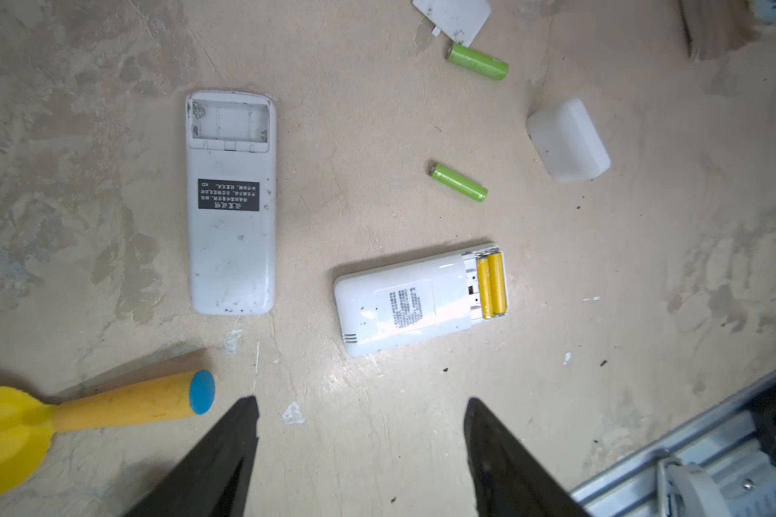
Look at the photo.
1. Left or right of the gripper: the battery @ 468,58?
It's right for the battery @ 468,58.
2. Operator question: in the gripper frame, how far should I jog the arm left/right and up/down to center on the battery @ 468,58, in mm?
It's 79 mm to the right and 108 mm up.
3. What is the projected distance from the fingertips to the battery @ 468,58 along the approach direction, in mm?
Approx. 171 mm.
